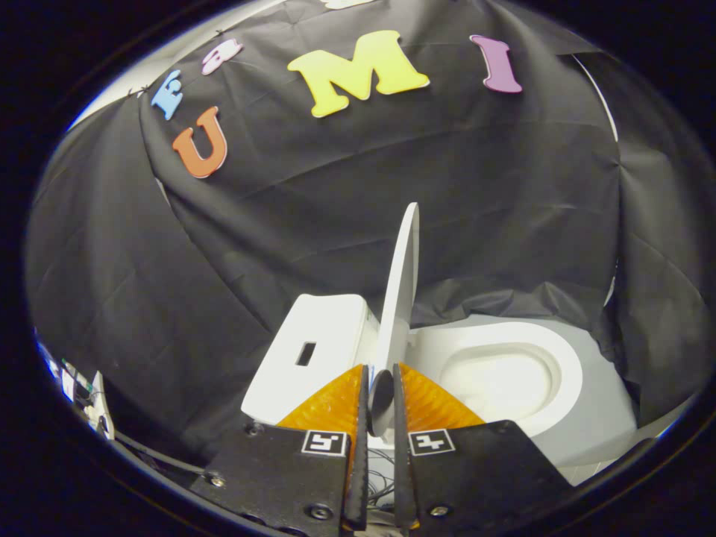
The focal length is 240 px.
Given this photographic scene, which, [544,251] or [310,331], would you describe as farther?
[544,251]

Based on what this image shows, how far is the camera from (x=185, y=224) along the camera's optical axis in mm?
954

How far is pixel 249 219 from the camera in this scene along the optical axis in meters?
1.013

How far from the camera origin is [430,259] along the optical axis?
3.366ft

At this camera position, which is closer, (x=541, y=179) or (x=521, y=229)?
(x=541, y=179)

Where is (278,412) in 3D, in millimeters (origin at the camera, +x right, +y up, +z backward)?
(-142, -275, -316)

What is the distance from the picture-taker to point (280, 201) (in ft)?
3.048

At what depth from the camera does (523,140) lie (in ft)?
1.886

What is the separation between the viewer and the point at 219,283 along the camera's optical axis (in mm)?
1083

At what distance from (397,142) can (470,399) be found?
89.8cm

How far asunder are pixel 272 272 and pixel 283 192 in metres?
0.495

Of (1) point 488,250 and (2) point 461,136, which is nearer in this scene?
(2) point 461,136

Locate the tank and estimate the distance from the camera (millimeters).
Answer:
[306, 358], 422 millimeters

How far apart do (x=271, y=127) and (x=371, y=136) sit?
388 mm

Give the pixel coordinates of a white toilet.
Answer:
[570,418]

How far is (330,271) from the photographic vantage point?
1.149m

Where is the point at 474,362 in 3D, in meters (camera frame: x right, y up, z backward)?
(0.289, -0.274, -0.512)

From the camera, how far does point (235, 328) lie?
1112 millimetres

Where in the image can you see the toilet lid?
[400, 283]

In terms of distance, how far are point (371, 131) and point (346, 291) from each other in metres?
0.866
